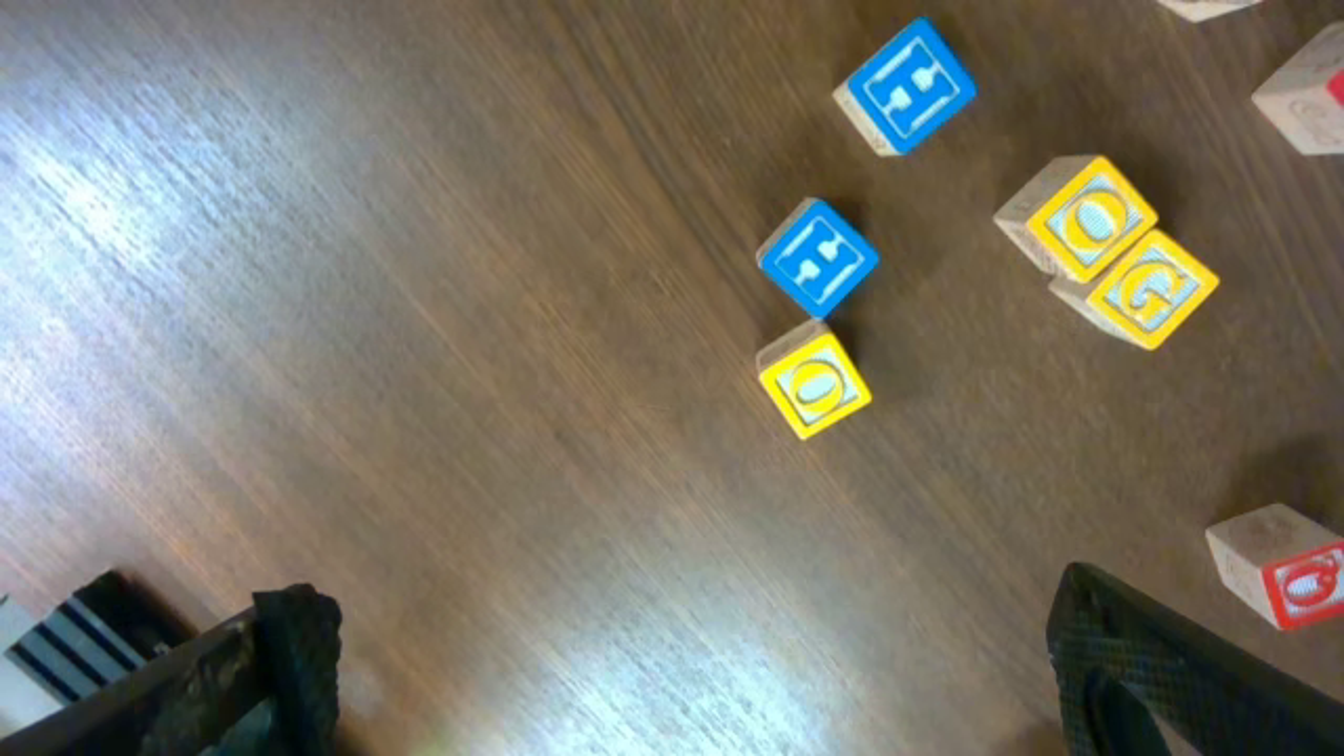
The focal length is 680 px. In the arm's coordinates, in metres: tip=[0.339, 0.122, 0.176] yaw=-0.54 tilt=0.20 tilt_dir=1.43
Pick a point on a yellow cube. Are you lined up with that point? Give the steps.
Yellow cube: at (809, 376)
Going straight down, the gripper lands at: (708, 340)
Offset right in the image ≈ 0.038 m
Offset up in the image ≈ -0.007 m
Image right, in the arm's axes = (cos(yaw), sin(yaw)) = (cos(-0.54), sin(-0.54)) = (0.858, -0.514)
Image up, in the arm's axes = (-sin(yaw), cos(yaw)) = (0.514, 0.858)
Move = offset right · image right + offset up · image up = 0.038 · (0.858, -0.514) + (-0.007) · (0.514, 0.858) = (0.029, -0.026) m
Goal = tip + move = (0.339, 0.122) + (0.029, -0.026) = (0.368, 0.096) m
Distance to move = √(0.029² + (-0.026)²) = 0.039 m
Lined up (within 0.02 m)? 0.039 ≥ 0.02, so no
